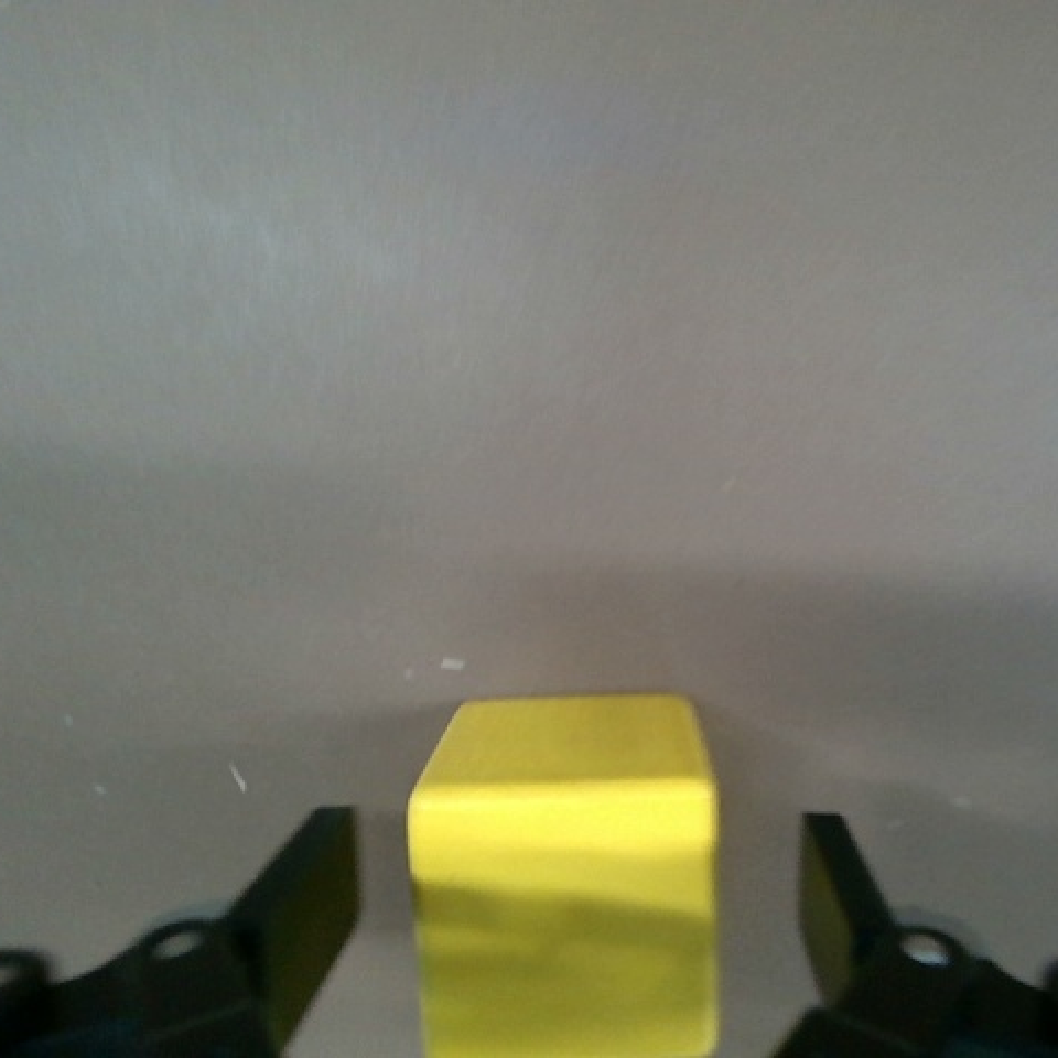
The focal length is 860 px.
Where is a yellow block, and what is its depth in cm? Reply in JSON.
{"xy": [565, 873], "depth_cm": 13.3}
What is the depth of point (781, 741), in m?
0.184
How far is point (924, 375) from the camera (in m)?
0.175
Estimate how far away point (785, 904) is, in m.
0.189
